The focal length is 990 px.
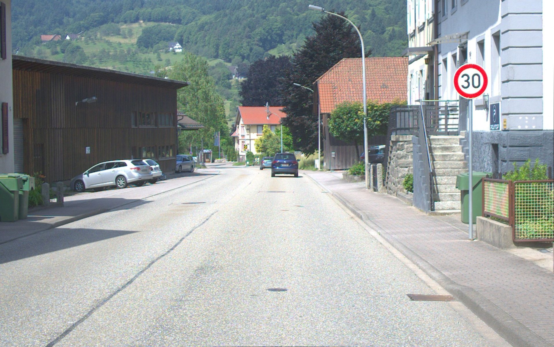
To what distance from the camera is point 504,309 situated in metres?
9.17

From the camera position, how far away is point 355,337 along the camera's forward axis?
329 inches

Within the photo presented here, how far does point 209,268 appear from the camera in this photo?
43.7ft

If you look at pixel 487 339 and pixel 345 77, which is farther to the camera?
pixel 345 77

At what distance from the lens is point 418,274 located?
42.2 feet

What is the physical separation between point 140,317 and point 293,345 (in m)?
1.94

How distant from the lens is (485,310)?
9.54m

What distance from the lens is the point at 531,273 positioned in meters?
12.1

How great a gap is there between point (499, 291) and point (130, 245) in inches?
306

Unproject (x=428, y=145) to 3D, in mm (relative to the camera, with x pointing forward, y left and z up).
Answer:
(25231, -3921, 630)

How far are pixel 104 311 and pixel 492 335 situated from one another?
3.62 metres

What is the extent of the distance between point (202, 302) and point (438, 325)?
2.52m

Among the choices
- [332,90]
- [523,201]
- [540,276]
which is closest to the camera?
[540,276]

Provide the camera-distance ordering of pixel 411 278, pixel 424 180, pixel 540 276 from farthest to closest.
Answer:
pixel 424 180
pixel 411 278
pixel 540 276

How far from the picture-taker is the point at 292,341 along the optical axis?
26.8 ft

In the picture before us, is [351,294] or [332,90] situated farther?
[332,90]

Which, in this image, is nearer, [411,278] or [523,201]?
[411,278]

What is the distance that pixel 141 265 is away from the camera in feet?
43.9

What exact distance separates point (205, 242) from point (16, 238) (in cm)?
428

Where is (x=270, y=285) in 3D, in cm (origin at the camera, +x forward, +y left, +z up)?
(1157, 5, -134)

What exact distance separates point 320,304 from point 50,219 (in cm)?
1400

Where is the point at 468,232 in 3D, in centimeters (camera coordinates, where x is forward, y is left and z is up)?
(1849, -362, -115)

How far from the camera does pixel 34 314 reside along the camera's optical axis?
9468 millimetres
